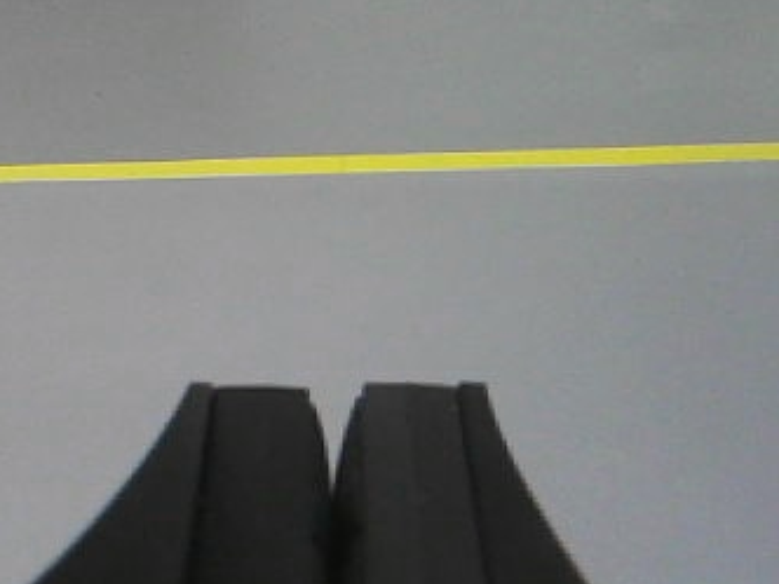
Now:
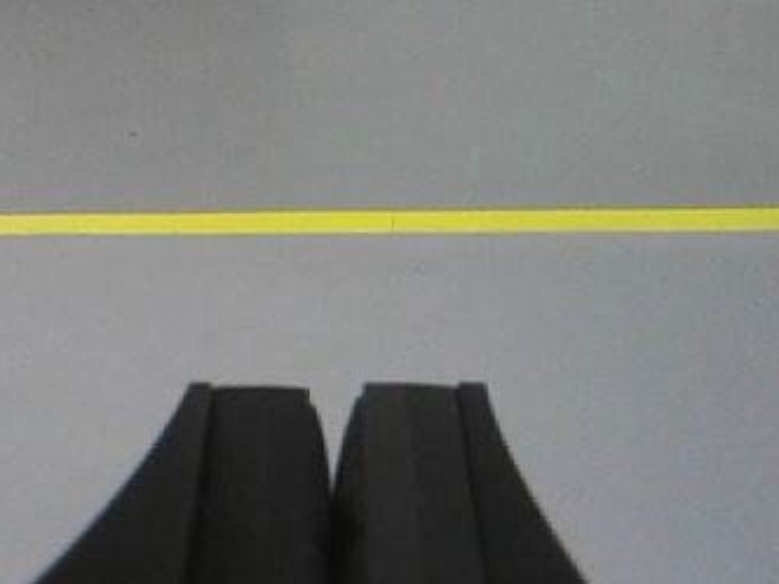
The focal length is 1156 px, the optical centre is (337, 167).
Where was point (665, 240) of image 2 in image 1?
[589, 175]
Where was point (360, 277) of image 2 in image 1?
[311, 213]
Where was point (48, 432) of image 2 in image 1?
[26, 349]
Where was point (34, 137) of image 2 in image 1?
[5, 98]
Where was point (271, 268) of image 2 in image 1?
[229, 207]
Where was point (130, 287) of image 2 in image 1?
[99, 226]
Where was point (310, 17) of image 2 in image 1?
out of view
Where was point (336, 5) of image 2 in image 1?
out of view
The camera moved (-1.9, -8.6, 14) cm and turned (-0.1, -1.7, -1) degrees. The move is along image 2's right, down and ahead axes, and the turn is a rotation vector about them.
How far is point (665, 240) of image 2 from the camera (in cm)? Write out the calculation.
Same point in image 1: (589, 175)
Lens distortion: small
With the camera's turn undone = (589, 175) rotated by (0.1, 1.7, 1) degrees = (625, 178)
Parallax in y = 178 - 240 = -62 px
Pixels from centre = 178 - 167 = 11 px
Depth = (focal length * move down - pixels from centre * move ahead) / parallax = (1156 * (-8.6) - 11 * 14) / (-62) = (-9941.6 - 154) / (-62) = -10095.6 / (-62) = 162.8 cm
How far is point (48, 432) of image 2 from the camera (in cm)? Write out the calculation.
Same point in image 1: (26, 349)
Lens distortion: small
With the camera's turn undone = (26, 349) rotated by (0.1, 1.7, 1) degrees = (60, 340)
Parallax in y = 340 - 432 = -92 px
Pixels from centre = 340 - 167 = 173 px
Depth = (focal length * move down - pixels from centre * move ahead) / parallax = (1156 * (-8.6) - 173 * 14) / (-92) = (-9941.6 - 2422) / (-92) = -12363.6 / (-92) = 134.4 cm
